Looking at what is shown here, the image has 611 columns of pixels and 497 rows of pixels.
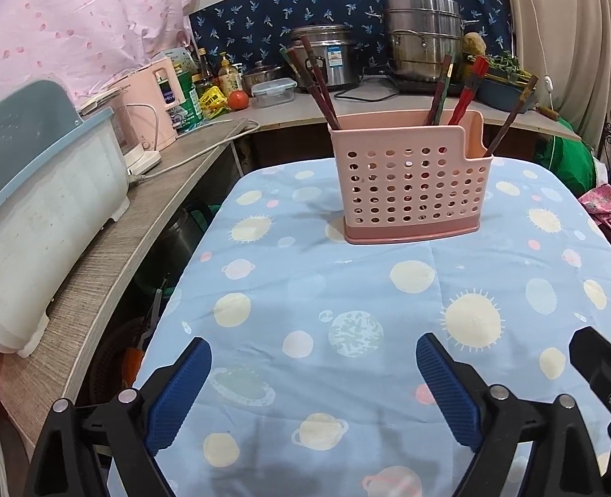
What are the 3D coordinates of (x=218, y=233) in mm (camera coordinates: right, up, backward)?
(-135, 23, -409)

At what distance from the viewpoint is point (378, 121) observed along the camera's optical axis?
0.28 meters

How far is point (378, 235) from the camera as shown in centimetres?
32.7

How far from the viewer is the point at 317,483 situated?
15.3cm

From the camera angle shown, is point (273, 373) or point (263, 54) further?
point (263, 54)

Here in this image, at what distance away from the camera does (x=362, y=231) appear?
1.073ft

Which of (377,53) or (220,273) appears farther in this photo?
(377,53)

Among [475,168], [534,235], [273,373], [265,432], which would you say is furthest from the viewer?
[534,235]

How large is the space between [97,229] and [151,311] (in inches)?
10.27

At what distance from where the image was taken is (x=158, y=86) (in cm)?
56.4

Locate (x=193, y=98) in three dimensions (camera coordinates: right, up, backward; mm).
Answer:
(-358, 483, -728)

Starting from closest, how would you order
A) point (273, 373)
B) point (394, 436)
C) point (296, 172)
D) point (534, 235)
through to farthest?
1. point (394, 436)
2. point (273, 373)
3. point (534, 235)
4. point (296, 172)

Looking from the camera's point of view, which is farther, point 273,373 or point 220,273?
point 220,273

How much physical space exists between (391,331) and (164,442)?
220mm

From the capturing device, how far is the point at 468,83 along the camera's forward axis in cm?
19.1

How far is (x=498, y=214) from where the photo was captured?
32.3 centimetres

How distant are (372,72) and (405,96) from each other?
0.46 m

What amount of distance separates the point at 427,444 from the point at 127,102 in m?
0.82

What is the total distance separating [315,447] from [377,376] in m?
0.08

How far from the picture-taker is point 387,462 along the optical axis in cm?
15.6

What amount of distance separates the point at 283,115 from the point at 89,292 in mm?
656

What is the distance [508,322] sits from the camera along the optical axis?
0.21 m

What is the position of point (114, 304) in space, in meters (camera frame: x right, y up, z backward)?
(-0.226, -0.063, -0.260)
